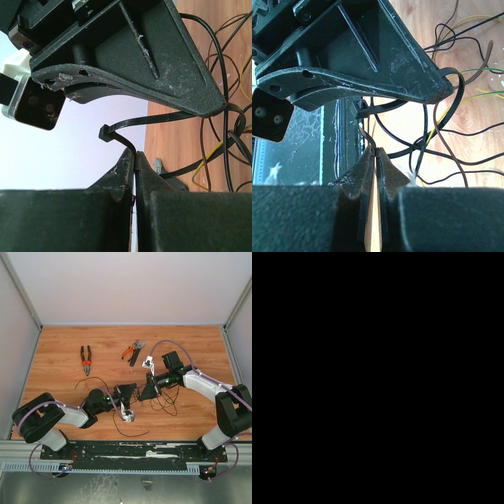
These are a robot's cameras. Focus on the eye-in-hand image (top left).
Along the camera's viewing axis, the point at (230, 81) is 29.2 cm out.
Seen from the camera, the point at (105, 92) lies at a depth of 15.5 cm.
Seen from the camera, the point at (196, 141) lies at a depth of 35.9 cm.
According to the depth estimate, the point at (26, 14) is 14.7 cm from the camera.
